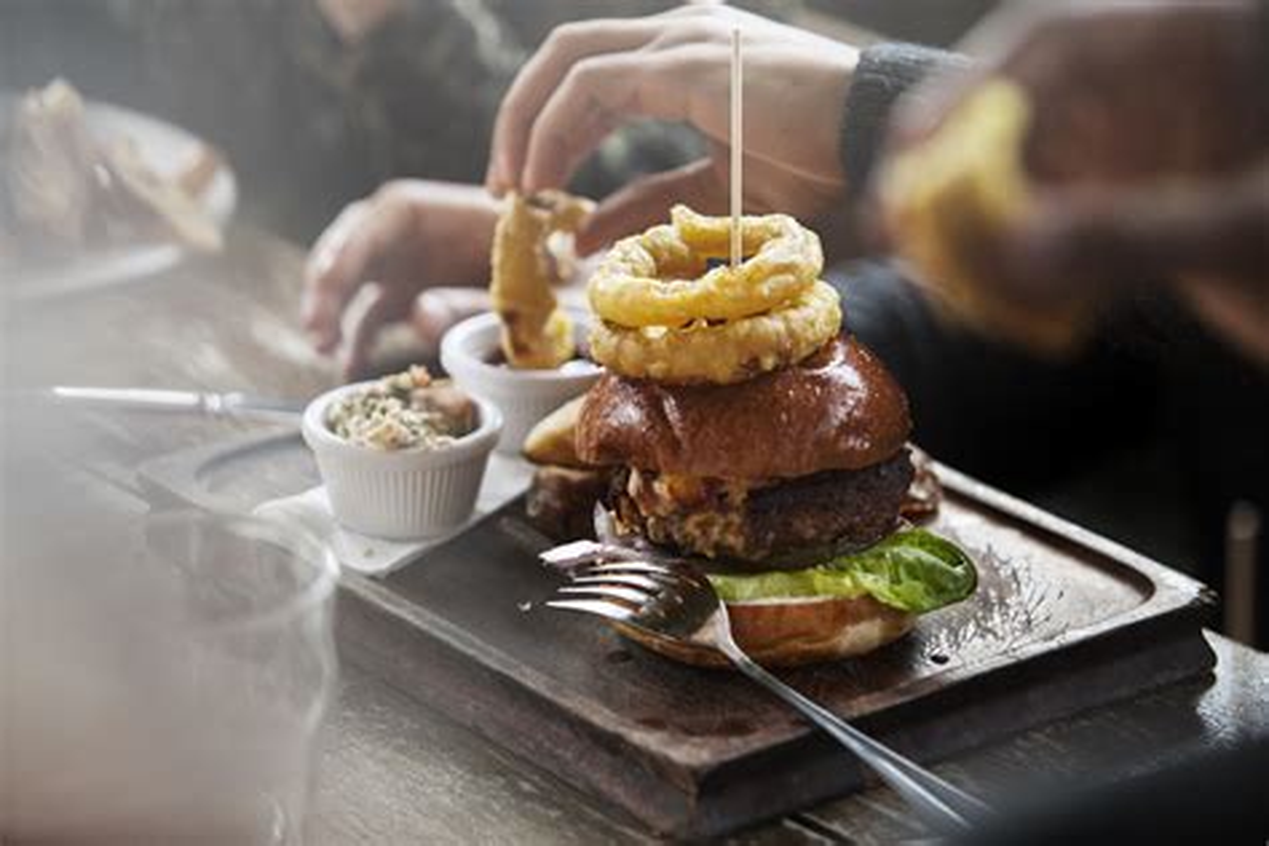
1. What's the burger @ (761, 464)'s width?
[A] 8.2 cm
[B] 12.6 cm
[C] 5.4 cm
B
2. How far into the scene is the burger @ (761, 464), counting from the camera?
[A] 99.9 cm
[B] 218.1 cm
A
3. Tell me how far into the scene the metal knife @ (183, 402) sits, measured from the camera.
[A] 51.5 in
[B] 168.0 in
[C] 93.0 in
A
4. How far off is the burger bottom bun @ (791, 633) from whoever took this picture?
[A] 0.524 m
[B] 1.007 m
B
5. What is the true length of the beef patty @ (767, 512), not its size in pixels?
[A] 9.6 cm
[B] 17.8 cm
A
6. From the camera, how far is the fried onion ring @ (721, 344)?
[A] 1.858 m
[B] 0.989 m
B
